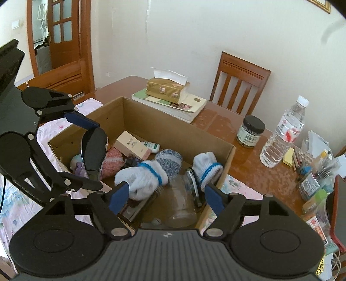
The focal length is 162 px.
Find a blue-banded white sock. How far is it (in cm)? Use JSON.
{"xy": [142, 178], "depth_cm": 25.4}
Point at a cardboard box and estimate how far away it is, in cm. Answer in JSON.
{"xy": [173, 127], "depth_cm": 33.8}
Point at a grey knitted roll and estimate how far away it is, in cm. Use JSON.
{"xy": [169, 160], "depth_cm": 32.5}
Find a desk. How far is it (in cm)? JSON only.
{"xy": [249, 172], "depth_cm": 37.9}
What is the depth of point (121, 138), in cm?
33.5
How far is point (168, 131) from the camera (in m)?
0.35
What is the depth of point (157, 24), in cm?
110.8
